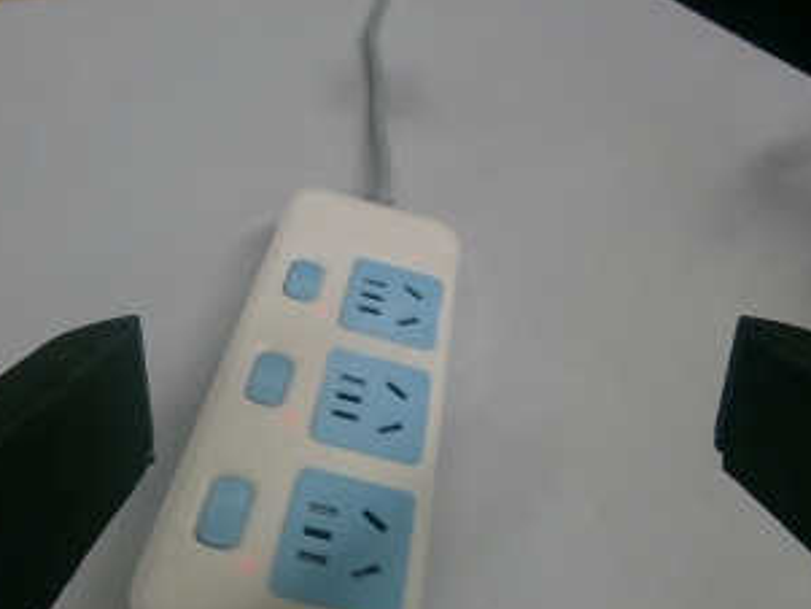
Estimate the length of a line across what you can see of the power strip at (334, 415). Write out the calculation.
Actual size ≈ 7.2 cm
Edge pixels: (205, 401), (438, 427)
Size in pixels = √((438 - 205)² + (427 - 401)²) = 234 px
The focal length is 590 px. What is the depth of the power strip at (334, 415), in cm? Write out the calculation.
Distance = focal length × actual size / size in pixels = 590 × 7.2 / 234 = 18.2 cm
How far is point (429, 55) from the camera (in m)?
0.384
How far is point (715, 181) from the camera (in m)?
0.360
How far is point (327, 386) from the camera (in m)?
0.187
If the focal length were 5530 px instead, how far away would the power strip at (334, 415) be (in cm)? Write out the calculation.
Distance = focal length × actual size / size in pixels = 5530 × 7.2 / 234 = 170.2 cm
